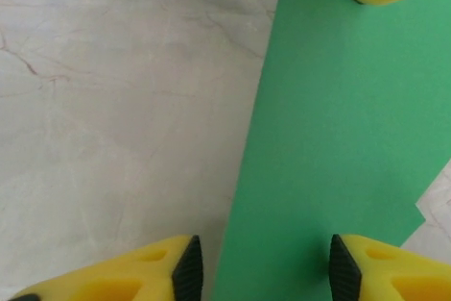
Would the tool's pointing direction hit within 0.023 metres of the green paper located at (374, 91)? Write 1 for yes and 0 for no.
0
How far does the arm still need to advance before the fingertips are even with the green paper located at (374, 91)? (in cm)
2.1 centimetres
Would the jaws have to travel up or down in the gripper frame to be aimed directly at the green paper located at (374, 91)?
up
